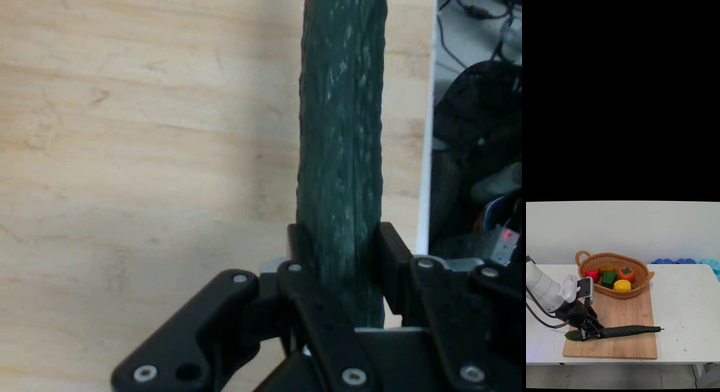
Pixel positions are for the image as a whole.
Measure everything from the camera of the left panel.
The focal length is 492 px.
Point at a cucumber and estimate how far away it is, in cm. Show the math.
Pixel: (342, 146)
Edges: (299, 162), (381, 163)
Apparent span = sqrt((381 - 299)**2 + (163 - 162)**2) = 82 px
Actual span ~ 3.2 cm
Depth = focal length * actual span / apparent span = 492 * 3.2 / 82 = 19.2 cm
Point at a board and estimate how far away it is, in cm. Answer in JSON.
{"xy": [146, 162], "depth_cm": 28.5}
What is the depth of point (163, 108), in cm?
29.2
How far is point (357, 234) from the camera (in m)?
0.18
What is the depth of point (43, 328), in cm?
26.5
